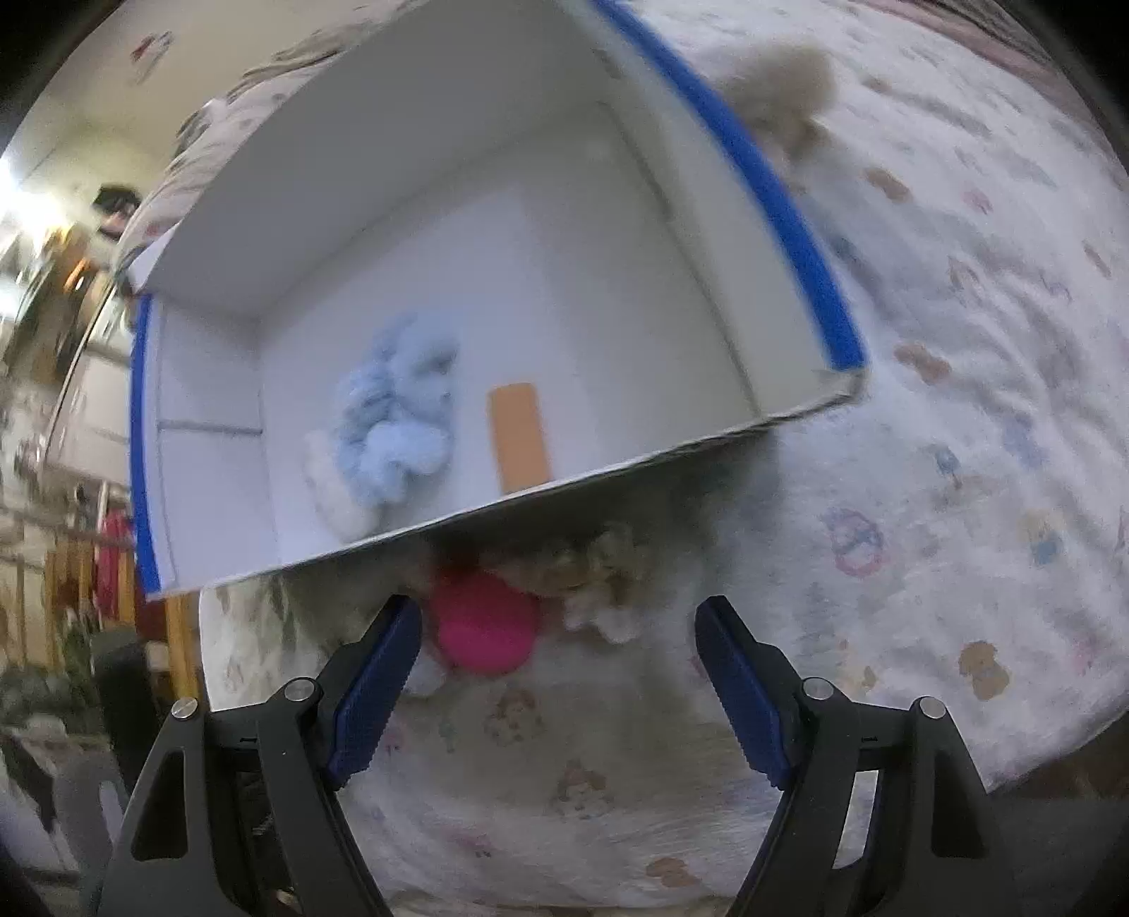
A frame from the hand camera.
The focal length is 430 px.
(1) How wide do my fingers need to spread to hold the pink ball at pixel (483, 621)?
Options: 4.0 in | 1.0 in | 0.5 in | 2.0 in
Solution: 2.0 in
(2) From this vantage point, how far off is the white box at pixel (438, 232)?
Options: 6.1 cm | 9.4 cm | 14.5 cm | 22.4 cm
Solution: 22.4 cm
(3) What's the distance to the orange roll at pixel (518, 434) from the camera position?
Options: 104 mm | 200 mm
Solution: 200 mm
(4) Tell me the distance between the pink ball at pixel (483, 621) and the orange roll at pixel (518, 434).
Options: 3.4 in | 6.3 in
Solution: 3.4 in
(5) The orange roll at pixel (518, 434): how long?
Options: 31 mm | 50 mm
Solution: 50 mm
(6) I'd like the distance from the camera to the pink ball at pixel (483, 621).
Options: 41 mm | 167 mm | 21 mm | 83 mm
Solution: 167 mm
